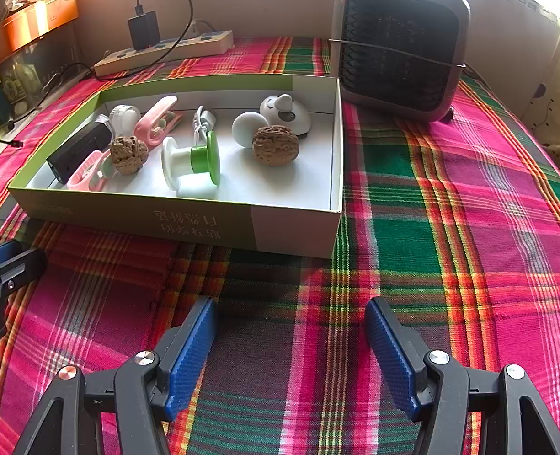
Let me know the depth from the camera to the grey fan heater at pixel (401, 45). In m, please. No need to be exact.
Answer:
0.17 m
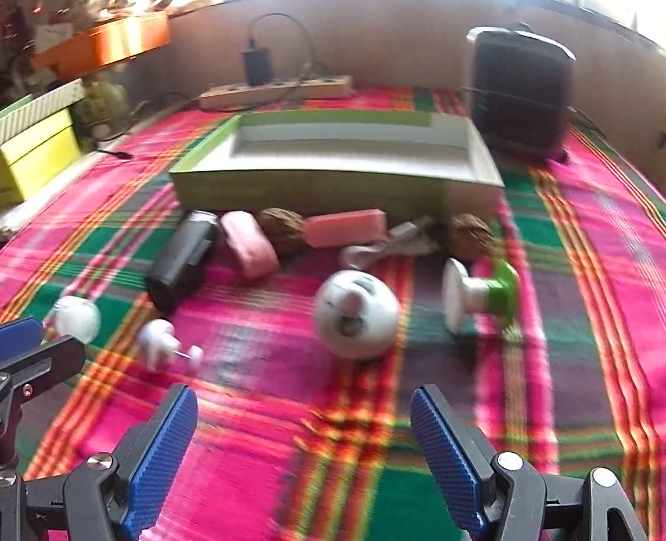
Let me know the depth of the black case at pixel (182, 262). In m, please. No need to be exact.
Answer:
0.18 m
